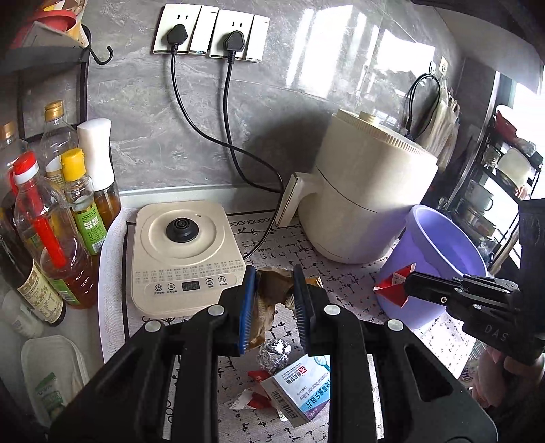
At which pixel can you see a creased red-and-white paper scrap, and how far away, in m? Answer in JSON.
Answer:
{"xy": [392, 286], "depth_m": 0.150}

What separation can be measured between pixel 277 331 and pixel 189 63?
1.375ft

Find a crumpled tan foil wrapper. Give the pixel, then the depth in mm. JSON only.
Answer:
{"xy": [269, 300], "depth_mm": 124}

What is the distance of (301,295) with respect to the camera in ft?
0.303

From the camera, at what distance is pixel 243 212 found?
44.5 centimetres

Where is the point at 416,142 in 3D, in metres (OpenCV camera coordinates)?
(0.494, -0.261, 0.557)

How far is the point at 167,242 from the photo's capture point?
0.985 feet

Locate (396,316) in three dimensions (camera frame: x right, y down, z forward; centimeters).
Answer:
(21.2, 16.5, 28.4)

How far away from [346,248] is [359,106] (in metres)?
0.339

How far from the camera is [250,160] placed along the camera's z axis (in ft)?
1.343

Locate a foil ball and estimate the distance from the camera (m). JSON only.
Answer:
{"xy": [274, 354], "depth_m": 0.199}

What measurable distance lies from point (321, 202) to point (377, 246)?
0.140m

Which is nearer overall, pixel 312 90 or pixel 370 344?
pixel 370 344

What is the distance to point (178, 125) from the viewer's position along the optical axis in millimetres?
304

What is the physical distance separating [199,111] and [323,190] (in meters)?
0.254

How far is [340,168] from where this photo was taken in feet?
1.039

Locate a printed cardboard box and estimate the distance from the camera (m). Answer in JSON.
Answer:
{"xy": [300, 388], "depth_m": 0.154}

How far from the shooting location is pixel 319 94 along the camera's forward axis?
1.207ft

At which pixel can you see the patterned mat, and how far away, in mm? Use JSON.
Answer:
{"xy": [344, 273], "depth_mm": 375}

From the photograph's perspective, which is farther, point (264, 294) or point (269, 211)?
point (269, 211)

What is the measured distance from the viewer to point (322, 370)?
192mm

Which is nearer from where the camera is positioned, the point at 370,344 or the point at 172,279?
the point at 370,344
